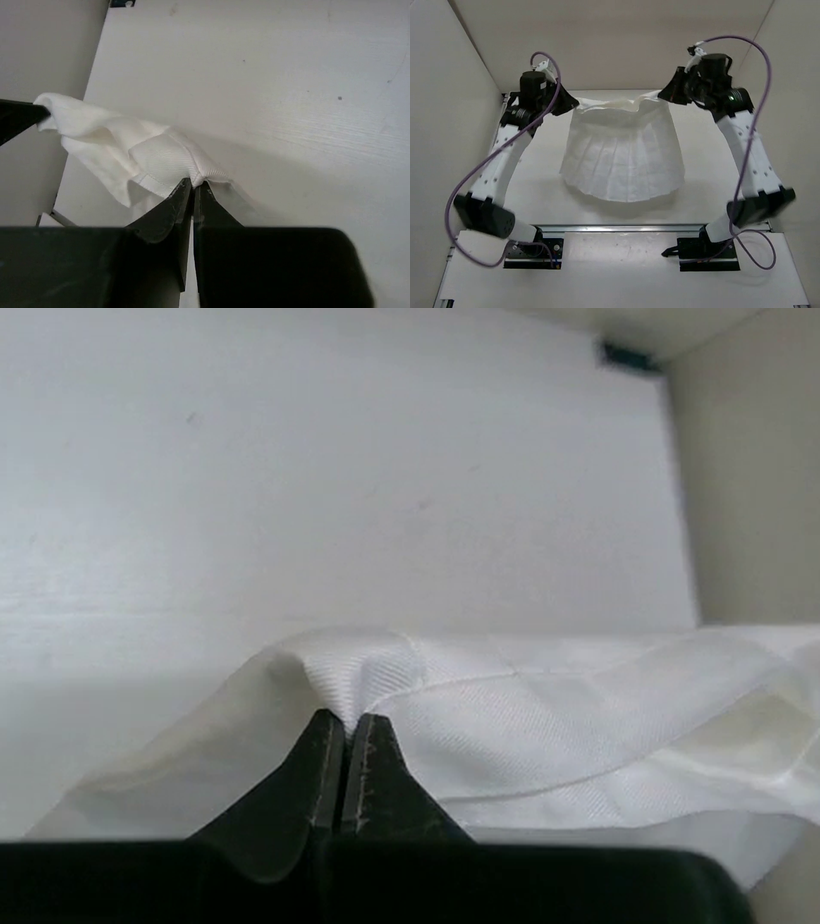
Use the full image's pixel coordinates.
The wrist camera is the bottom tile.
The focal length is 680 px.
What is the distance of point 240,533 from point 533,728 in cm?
33.1

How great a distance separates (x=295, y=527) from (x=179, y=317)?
16.5 cm

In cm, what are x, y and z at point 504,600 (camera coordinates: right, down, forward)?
(8.4, -1.2, 61.3)

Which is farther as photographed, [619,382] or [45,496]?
[619,382]

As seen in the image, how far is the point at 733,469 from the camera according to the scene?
83.9 cm

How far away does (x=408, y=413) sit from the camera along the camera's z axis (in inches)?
22.94

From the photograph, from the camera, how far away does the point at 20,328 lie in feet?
1.353

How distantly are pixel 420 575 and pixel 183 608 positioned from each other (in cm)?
20.1

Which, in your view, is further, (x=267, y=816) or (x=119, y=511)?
(x=119, y=511)

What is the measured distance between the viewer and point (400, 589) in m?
0.550

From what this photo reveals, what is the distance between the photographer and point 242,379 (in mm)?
496

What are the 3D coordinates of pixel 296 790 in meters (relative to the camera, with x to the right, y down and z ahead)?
(-0.016, 0.025, 0.095)

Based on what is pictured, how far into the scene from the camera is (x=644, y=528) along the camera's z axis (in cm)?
75.0

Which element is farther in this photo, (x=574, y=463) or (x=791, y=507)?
(x=791, y=507)

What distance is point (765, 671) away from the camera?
24.9 cm

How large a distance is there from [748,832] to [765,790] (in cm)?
53.0

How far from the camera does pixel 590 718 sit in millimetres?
211

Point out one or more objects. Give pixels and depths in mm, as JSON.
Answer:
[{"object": "cloth", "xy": [582, 723], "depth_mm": 209}]
